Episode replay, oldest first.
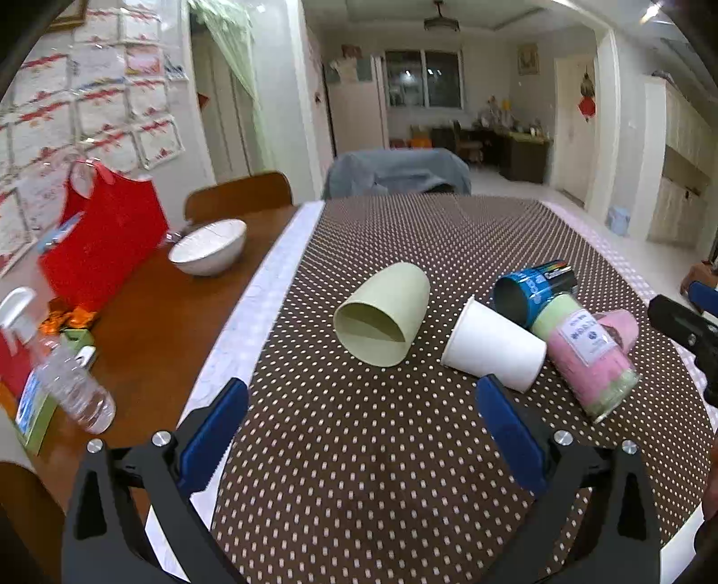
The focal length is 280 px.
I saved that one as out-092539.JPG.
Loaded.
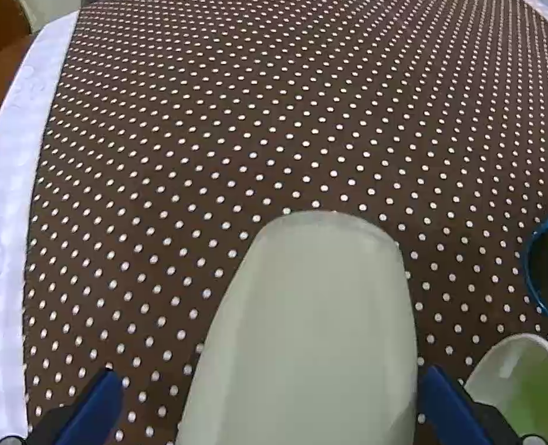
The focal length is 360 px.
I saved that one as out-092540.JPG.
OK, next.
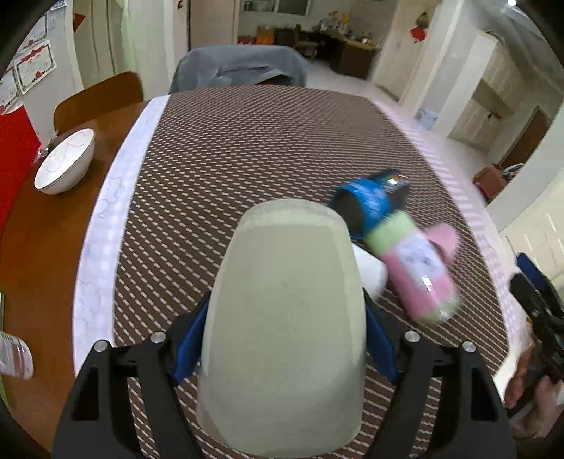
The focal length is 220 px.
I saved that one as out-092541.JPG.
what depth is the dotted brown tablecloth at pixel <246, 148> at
around 34.7 cm
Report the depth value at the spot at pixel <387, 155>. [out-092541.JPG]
around 40.4 cm
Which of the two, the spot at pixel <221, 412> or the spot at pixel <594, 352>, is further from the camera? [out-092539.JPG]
the spot at pixel <594, 352>
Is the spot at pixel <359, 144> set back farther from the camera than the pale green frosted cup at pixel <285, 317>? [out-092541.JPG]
yes
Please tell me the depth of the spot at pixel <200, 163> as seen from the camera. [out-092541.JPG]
around 31.7 cm
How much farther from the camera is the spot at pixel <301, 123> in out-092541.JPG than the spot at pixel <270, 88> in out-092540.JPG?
16.9 cm
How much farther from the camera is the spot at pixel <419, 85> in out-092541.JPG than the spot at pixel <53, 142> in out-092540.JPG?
177.6 cm
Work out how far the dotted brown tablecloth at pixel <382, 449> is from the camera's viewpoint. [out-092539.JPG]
around 20.9 cm
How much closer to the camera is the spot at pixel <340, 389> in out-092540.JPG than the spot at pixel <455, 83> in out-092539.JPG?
337.8 cm
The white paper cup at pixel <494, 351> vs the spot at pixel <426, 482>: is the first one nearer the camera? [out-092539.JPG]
no
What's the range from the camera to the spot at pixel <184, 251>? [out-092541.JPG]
around 23.9 cm
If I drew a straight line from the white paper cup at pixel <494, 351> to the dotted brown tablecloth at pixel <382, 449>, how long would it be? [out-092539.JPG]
around 12.7 cm
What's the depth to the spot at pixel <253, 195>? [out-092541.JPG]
around 29.5 cm
